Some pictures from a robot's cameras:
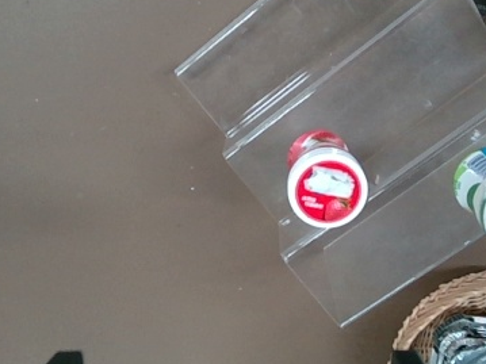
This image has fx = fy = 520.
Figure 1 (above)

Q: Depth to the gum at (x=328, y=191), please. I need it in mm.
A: 355 millimeters
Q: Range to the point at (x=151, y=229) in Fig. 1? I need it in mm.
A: 558 millimeters
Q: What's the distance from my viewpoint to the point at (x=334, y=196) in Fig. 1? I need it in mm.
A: 356 millimeters
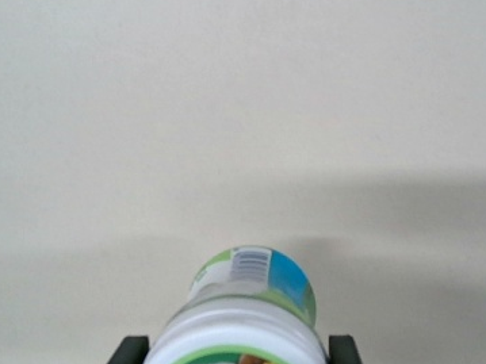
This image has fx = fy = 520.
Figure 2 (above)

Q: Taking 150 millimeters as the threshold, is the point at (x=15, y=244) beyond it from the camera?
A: yes
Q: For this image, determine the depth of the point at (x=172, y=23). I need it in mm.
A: 271 millimeters
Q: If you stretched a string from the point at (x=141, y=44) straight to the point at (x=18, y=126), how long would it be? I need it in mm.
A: 83 millimeters
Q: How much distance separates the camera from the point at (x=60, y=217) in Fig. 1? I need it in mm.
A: 560 millimeters
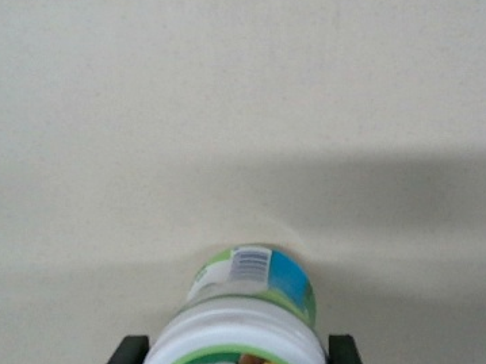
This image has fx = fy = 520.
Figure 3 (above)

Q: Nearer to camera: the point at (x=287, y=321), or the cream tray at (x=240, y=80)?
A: the point at (x=287, y=321)
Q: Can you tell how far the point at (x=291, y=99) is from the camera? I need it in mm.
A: 205 millimeters
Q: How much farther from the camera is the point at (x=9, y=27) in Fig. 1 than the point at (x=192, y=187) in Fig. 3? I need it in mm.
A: 287 millimeters
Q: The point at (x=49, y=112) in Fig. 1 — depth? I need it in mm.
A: 526 millimeters
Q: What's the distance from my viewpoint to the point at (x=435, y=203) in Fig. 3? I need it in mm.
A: 206 millimeters
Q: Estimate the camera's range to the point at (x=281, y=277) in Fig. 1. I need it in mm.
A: 566 millimeters
